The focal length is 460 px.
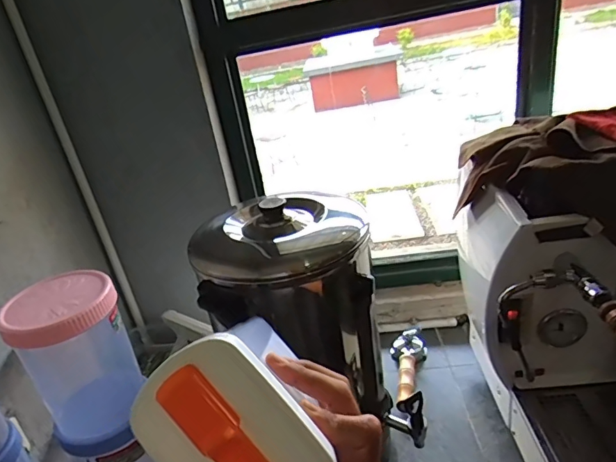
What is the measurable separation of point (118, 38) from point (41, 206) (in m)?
0.366

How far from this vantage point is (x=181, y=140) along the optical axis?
0.998m

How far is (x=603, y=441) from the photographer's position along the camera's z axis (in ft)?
2.194

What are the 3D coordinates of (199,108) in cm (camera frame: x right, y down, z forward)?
(-22.5, -25.2, 96.1)

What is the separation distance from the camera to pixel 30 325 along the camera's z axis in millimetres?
482

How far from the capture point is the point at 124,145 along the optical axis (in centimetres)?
101.2

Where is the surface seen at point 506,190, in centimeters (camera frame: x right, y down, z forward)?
(29.7, -6.0, 72.5)

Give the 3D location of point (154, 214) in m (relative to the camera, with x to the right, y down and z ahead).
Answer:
(-0.358, -0.037, 1.058)

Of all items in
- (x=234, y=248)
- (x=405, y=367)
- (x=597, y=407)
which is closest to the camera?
(x=234, y=248)

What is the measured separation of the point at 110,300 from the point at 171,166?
1.771 ft

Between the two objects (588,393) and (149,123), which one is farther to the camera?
(149,123)

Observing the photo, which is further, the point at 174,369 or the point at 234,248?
the point at 234,248

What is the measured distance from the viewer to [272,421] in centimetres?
26.3

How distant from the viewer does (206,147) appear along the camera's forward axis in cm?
99.4

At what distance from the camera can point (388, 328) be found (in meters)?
1.152

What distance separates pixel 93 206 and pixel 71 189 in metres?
0.060

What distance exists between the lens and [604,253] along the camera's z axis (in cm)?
66.0

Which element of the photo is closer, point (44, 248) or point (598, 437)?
point (598, 437)

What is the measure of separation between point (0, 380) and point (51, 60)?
2.074 feet

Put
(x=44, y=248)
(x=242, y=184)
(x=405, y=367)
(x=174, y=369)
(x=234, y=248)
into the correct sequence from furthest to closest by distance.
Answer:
(x=242, y=184), (x=405, y=367), (x=44, y=248), (x=234, y=248), (x=174, y=369)

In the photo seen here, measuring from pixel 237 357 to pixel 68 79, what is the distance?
0.913m

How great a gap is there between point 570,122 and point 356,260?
40.1 centimetres

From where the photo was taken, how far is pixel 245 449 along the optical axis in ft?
0.848
